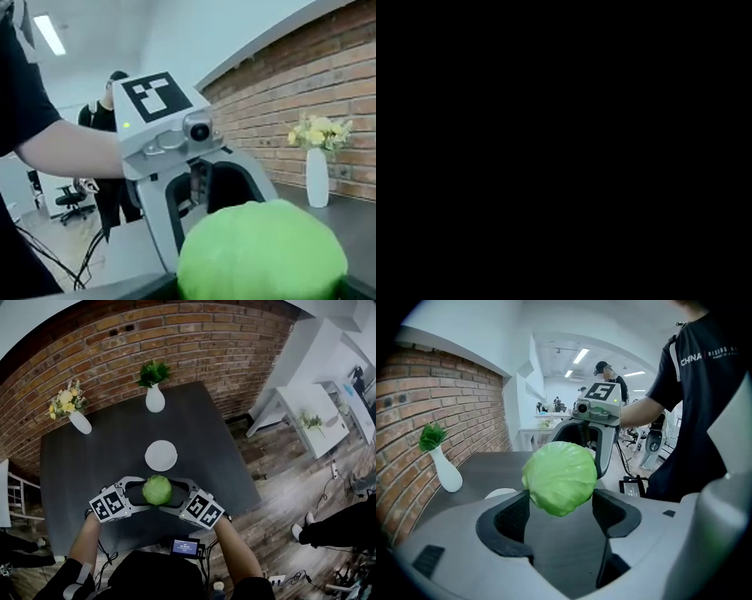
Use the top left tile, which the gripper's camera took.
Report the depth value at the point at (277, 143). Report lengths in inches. 37 in.
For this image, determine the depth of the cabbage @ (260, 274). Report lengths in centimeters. 6 cm.
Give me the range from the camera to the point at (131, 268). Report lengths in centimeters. 49 cm.
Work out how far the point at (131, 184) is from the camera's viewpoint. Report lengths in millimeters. 184 mm.
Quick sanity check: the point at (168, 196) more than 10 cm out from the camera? Yes.
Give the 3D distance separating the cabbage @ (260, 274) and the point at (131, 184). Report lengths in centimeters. 14 cm.
